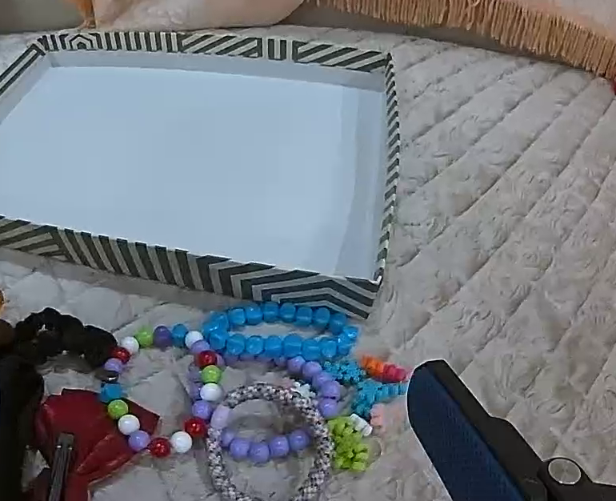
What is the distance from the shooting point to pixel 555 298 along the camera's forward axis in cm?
28.1

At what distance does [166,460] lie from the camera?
8.10 inches

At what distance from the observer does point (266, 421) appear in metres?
0.225

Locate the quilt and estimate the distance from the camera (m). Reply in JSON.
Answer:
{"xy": [511, 298], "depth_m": 0.281}

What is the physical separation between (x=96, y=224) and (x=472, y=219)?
247 mm

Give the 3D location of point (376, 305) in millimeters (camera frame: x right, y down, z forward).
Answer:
(39, 30, 273)

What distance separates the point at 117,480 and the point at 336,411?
0.341ft

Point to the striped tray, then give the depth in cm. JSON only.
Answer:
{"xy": [110, 246], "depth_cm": 24.7}

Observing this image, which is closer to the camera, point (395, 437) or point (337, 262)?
point (395, 437)

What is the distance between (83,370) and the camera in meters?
0.233

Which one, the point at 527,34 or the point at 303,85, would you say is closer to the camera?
the point at 303,85

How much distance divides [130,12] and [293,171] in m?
0.302

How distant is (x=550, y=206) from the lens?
33.0 centimetres

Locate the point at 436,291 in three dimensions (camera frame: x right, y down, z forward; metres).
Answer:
(0.076, 0.024, 0.282)

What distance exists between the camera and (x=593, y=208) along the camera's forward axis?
0.333 meters

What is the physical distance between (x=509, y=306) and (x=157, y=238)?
8.53 inches

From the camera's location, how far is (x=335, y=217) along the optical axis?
0.309 metres

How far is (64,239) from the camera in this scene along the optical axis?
0.251 meters

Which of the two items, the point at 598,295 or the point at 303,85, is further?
the point at 303,85
